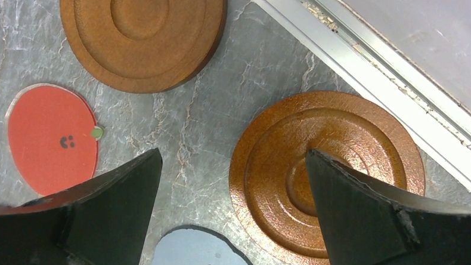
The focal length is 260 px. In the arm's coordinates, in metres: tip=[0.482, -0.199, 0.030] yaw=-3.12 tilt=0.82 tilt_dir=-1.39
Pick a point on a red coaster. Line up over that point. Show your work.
Red coaster: pixel (49, 138)
Where the gripper would land: (235, 151)
Error right in the image ~ -0.143 m
Error up in the image ~ 0.004 m
Image right, in the arm's axes = (cos(yaw), sin(yaw)) = (cos(-3.12), sin(-3.12)) = (-1.000, -0.022)
Image up, in the arm's axes = (-sin(yaw), cos(yaw)) = (0.022, -1.000)
Move = error right * image right + error up * image up = -0.143 * (-1.000, -0.022) + 0.004 * (0.022, -1.000) = (0.143, -0.001) m
New position = tip + move = (0.482, -0.199) + (0.143, -0.001) = (0.625, -0.200) m
Distance to move = sqrt(0.143**2 + (-0.001)**2) = 0.143 m
Lined up before the move (within 0.02 m)? 0.143 >= 0.02, so no
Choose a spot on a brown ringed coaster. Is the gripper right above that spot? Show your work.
Brown ringed coaster: pixel (282, 160)
Where the gripper would land: (235, 151)
Error right in the image ~ 0.029 m
Error up in the image ~ -0.005 m
Image right, in the arm's axes = (cos(yaw), sin(yaw)) = (cos(-3.12), sin(-3.12)) = (-1.000, -0.022)
Image up, in the arm's axes = (-sin(yaw), cos(yaw)) = (0.022, -1.000)
Move = error right * image right + error up * image up = 0.029 * (-1.000, -0.022) + (-0.005) * (0.022, -1.000) = (-0.029, 0.004) m
New position = tip + move = (0.482, -0.199) + (-0.029, 0.004) = (0.453, -0.195) m
Distance to move = sqrt((-0.029)**2 + 0.004**2) = 0.029 m
Lined up (within 0.02 m)? 0.029 >= 0.02, so no
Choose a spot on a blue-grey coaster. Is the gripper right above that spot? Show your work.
Blue-grey coaster: pixel (193, 250)
Where the gripper would land: (235, 151)
Error right in the image ~ -0.032 m
Error up in the image ~ -0.073 m
Image right, in the arm's axes = (cos(yaw), sin(yaw)) = (cos(-3.12), sin(-3.12)) = (-1.000, -0.022)
Image up, in the arm's axes = (-sin(yaw), cos(yaw)) = (0.022, -1.000)
Move = error right * image right + error up * image up = -0.032 * (-1.000, -0.022) + (-0.073) * (0.022, -1.000) = (0.030, 0.074) m
New position = tip + move = (0.482, -0.199) + (0.030, 0.074) = (0.512, -0.125) m
Distance to move = sqrt(0.030**2 + 0.074**2) = 0.080 m
Lined up (within 0.02 m)? 0.080 >= 0.02, so no
